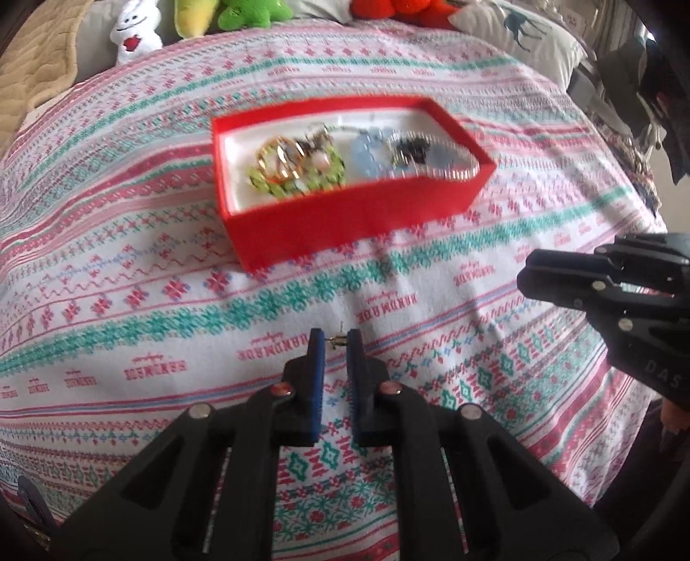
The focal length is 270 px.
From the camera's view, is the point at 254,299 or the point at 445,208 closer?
the point at 254,299

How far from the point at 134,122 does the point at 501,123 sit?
1.558ft

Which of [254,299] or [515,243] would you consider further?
[515,243]

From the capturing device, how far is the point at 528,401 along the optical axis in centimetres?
12.3

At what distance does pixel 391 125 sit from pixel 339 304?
14.3cm

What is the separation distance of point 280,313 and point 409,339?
0.253 feet

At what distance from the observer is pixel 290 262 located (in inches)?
6.48

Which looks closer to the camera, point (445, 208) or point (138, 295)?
point (138, 295)

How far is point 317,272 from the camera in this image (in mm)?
163

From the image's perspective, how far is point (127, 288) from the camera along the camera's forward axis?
0.442ft

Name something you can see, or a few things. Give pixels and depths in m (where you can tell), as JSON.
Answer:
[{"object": "green bead bracelet", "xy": [298, 181]}, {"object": "small metal earring", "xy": [337, 340], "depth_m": 0.140}, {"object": "red jewelry box", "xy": [345, 225], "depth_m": 0.155}]

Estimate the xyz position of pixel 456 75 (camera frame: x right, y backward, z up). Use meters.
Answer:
(0.205, -0.318, 0.329)

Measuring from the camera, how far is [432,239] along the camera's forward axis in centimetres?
18.3

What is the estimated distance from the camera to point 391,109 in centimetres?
18.6

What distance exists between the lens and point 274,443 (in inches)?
2.43

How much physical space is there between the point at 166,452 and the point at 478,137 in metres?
0.352

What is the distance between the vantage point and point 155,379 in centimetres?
11.2

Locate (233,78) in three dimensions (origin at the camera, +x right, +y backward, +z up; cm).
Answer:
(-12.8, -25.3, 24.6)
